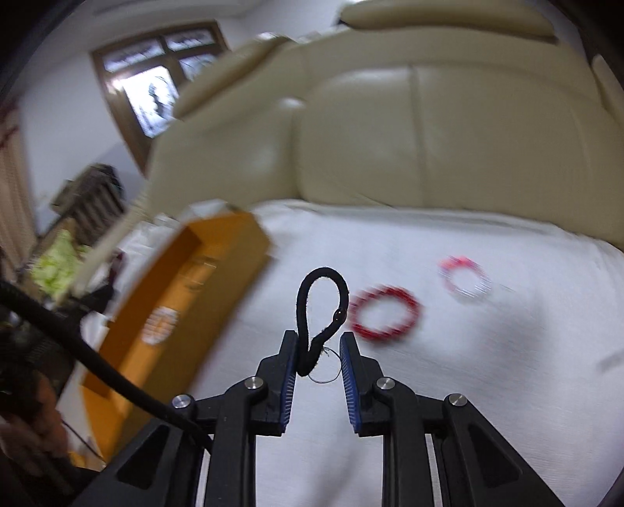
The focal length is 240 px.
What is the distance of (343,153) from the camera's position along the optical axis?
1.136 ft

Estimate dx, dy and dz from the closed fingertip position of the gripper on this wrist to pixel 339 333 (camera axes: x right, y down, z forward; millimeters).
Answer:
(20, 15, 78)

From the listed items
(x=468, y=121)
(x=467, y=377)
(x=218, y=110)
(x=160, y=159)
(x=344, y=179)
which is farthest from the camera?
(x=160, y=159)

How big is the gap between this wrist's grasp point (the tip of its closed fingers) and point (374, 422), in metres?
0.068

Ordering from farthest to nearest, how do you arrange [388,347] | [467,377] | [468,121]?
1. [468,121]
2. [388,347]
3. [467,377]

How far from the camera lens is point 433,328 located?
18.3cm

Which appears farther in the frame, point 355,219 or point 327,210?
point 327,210

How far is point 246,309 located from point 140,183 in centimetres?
291.5

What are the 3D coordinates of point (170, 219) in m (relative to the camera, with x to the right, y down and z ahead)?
(-0.446, -0.171, 0.627)

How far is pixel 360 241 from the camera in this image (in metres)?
0.297

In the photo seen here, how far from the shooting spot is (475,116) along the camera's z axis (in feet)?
0.701

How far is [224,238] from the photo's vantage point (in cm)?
36.9

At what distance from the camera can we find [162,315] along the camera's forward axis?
1.025ft

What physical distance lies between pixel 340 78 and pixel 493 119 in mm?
291

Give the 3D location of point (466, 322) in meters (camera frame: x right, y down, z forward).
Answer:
(0.130, 0.041, 0.175)

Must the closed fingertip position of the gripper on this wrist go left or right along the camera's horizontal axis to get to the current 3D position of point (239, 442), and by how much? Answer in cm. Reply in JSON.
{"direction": "left", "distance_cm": 2.2}

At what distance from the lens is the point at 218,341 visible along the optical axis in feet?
0.818

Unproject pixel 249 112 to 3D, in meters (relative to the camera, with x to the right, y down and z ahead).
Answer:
(-0.173, -0.424, 0.502)

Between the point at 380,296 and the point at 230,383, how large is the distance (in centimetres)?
16.9

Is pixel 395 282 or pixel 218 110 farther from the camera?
pixel 218 110

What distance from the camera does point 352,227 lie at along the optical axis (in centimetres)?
32.9

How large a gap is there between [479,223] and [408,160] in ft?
0.418

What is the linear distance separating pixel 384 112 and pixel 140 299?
489mm

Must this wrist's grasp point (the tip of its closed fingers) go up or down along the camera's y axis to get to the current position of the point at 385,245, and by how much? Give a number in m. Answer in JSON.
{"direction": "up", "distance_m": 0.073}

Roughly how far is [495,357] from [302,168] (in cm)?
41.5

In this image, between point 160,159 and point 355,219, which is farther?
point 160,159

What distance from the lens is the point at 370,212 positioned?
343mm
